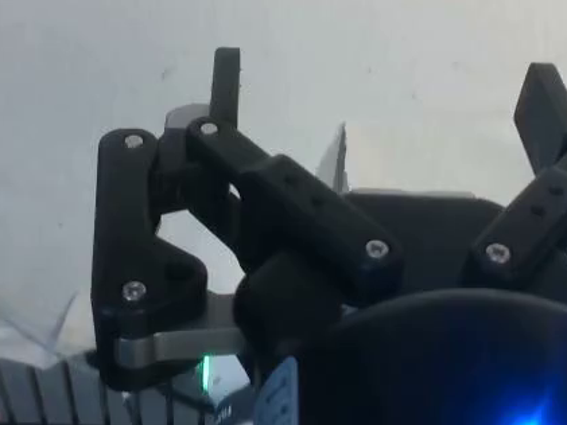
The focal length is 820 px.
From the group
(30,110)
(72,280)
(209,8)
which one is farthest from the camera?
(72,280)

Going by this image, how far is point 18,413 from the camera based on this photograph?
1052 mm

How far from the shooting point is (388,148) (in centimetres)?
70.3

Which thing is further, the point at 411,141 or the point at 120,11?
the point at 411,141

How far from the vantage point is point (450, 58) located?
63.2 cm

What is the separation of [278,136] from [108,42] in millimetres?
161

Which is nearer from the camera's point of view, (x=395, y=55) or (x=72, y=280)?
(x=395, y=55)

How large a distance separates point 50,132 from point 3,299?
0.262 metres

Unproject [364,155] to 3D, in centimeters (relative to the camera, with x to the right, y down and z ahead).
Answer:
(7.0, -5.0, 71.0)

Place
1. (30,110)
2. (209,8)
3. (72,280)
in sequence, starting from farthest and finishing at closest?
1. (72,280)
2. (30,110)
3. (209,8)

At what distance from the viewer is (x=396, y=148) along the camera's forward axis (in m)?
0.703

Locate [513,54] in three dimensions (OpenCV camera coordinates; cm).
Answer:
(17.6, -12.1, 62.8)

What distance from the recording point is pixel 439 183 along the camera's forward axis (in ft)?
2.402

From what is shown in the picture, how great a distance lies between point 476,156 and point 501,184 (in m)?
0.044

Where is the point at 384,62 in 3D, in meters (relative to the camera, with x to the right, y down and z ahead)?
(0.079, -0.117, 0.637)

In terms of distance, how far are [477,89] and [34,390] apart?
66.4cm

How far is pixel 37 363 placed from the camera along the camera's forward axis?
97.0 centimetres

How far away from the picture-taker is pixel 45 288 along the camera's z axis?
2.837 ft

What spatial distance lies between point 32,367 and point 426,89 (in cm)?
59.4

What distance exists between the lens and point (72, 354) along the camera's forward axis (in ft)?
3.064

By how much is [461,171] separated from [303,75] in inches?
6.82

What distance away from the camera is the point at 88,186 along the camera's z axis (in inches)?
29.47
